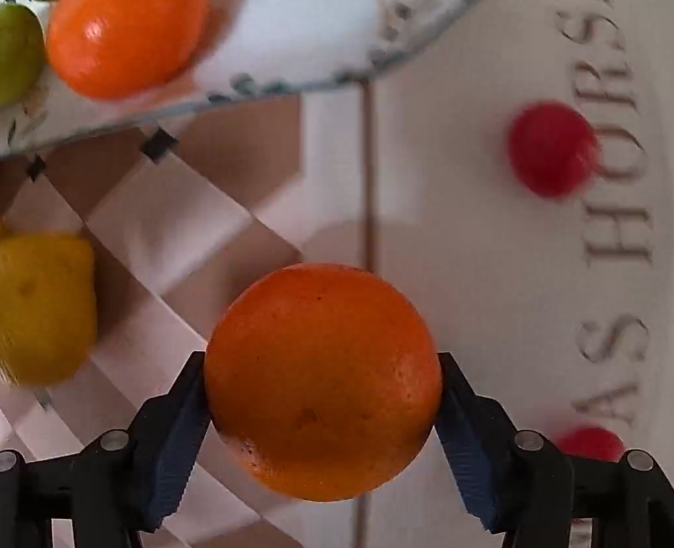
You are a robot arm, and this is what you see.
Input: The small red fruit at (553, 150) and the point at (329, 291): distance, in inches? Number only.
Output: 2.9
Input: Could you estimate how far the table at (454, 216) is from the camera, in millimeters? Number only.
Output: 125
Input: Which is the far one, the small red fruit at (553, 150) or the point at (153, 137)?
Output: point at (153, 137)
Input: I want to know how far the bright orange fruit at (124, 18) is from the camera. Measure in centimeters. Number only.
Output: 9.0
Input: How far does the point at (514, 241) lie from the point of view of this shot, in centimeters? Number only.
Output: 12.2
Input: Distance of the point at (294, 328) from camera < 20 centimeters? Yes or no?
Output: Yes
